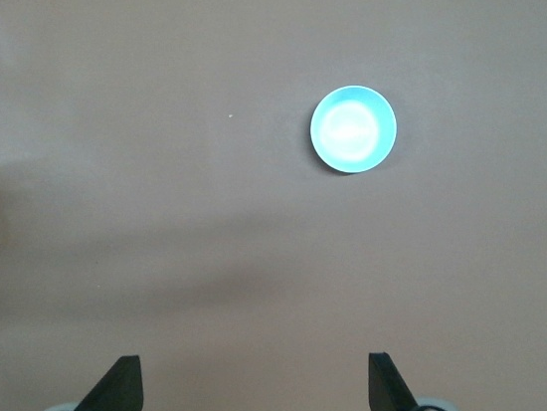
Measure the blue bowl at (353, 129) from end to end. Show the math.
Real size ≈ 12.3 cm
Opposite edges: (309, 129), (397, 129)
Size in pixels = 397 − 309 = 88 px
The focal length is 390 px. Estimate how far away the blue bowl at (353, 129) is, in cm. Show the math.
Depth = focal length × real size / size in pixels = 390 × 12.3 / 88 = 54.5 cm
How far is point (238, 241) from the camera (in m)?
0.598
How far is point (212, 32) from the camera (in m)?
0.561
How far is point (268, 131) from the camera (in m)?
0.578
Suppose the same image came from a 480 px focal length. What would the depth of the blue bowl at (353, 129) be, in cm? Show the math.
Depth = focal length × real size / size in pixels = 480 × 12.3 / 88 = 67.1 cm
